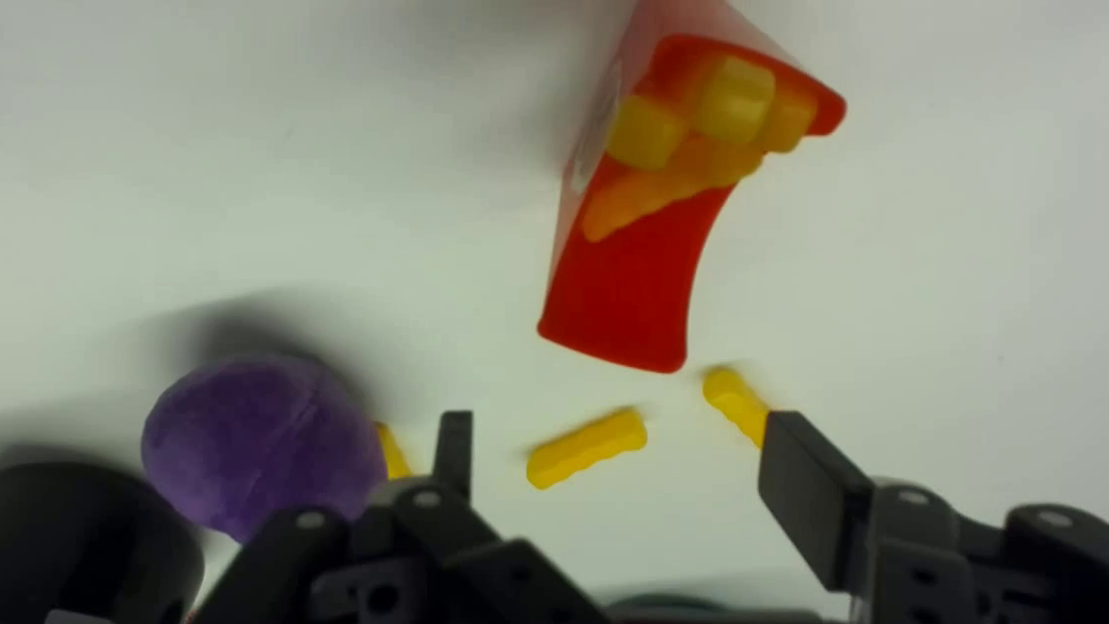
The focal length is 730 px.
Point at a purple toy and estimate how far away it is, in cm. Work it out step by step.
Location: (258, 435)
Edge pixels: (146, 470), (371, 421)
Size in pixels = √((371 − 146)² + (470 − 421)²) = 230 px
Actual size ≈ 7.7 cm
Depth = focal length × actual size ÷ size in pixels = 730 × 7.7 ÷ 230 = 24.4 cm
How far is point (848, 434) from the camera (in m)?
0.297
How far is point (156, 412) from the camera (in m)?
0.244
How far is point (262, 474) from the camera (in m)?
0.239
